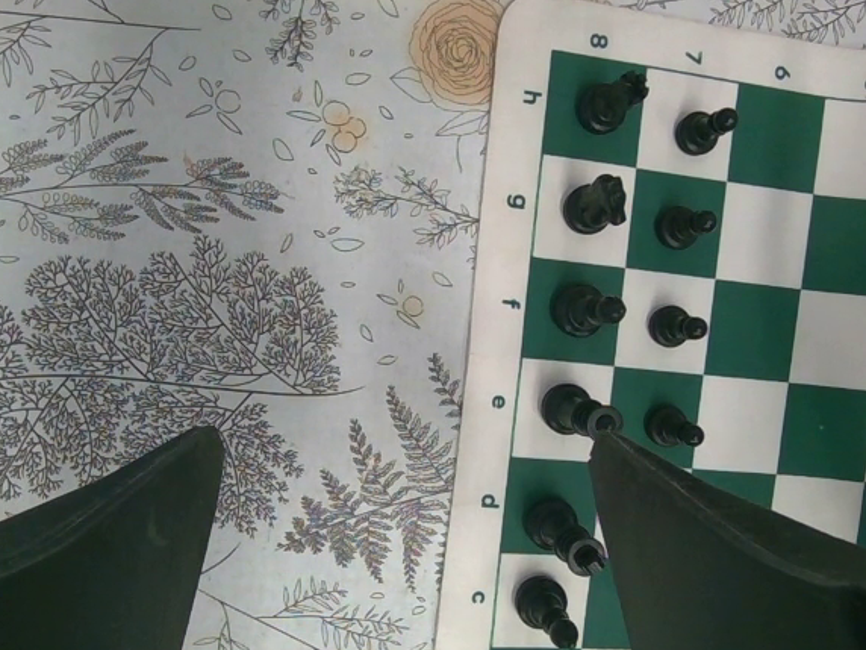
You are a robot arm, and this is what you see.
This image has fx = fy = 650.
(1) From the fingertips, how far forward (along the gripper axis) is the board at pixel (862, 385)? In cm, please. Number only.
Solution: 7.8
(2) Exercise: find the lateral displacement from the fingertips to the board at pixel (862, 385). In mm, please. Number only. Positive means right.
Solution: 181
